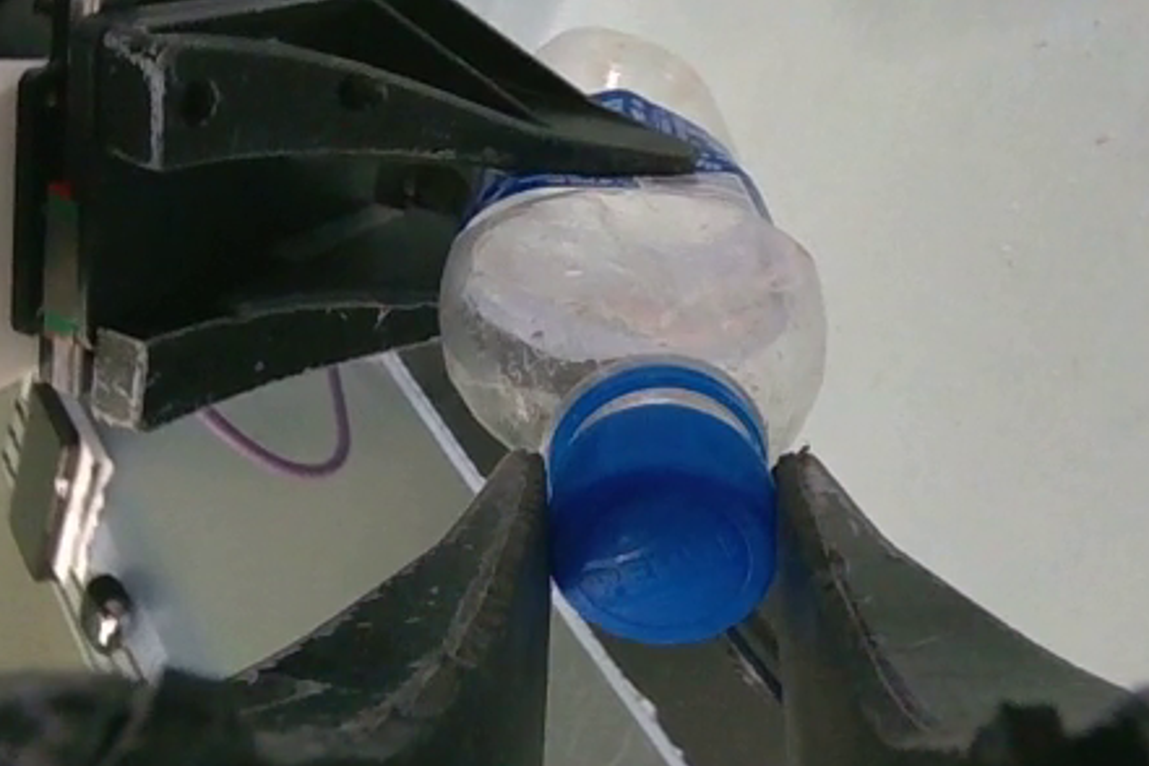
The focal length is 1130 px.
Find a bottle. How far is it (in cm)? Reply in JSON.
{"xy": [629, 285], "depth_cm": 19.6}
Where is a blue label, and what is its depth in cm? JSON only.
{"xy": [715, 162], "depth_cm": 26.4}
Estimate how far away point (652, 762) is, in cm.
46.2
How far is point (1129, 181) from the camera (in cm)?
32.7
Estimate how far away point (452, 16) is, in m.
0.256
